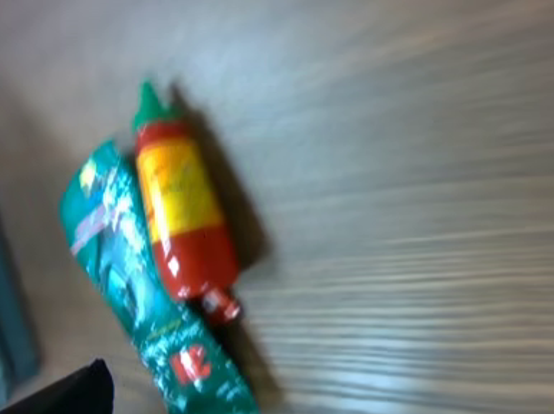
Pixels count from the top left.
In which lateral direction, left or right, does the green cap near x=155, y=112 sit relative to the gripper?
left
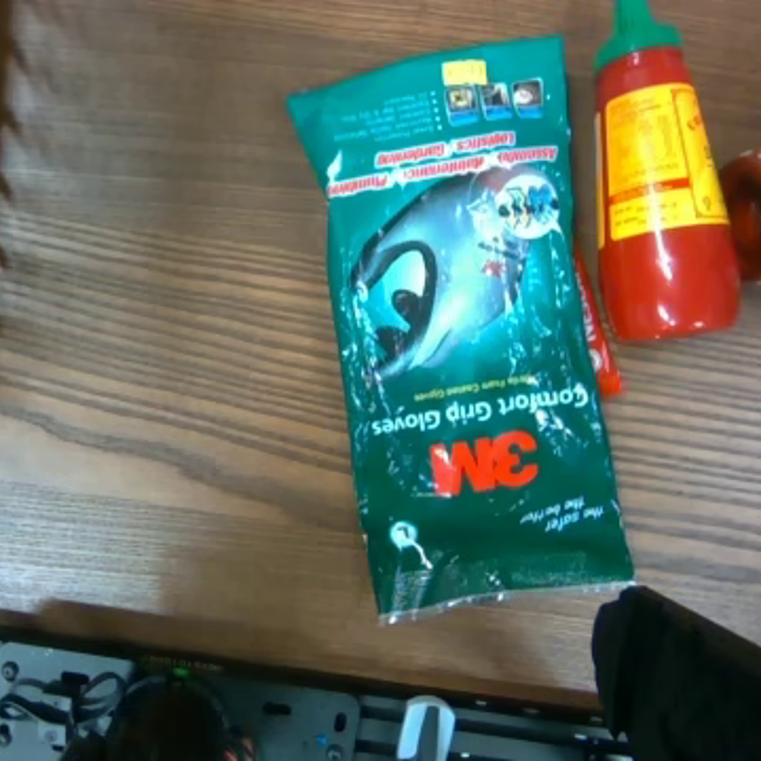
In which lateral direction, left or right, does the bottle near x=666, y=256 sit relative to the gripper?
right
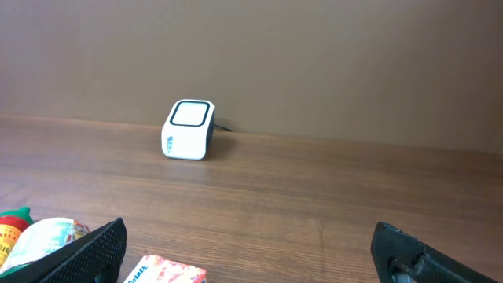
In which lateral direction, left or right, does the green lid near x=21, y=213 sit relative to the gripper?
left
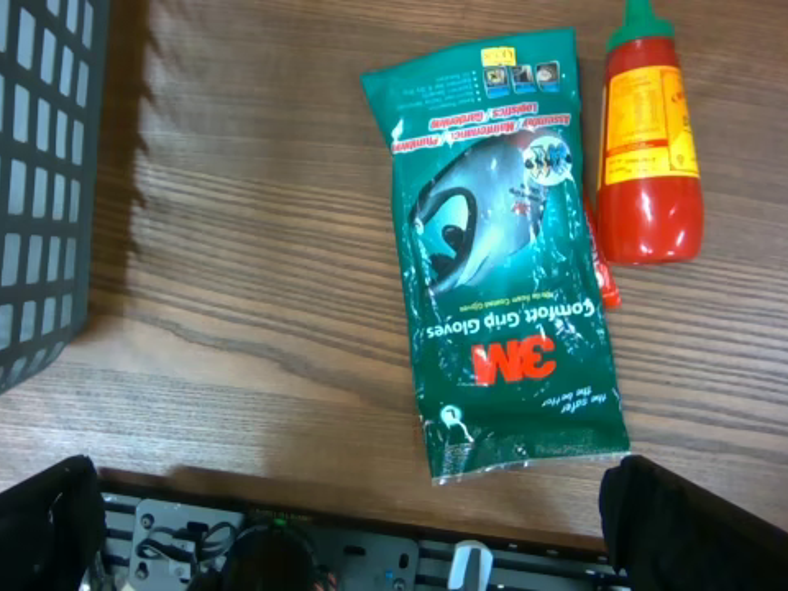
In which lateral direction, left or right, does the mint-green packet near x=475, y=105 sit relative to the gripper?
right
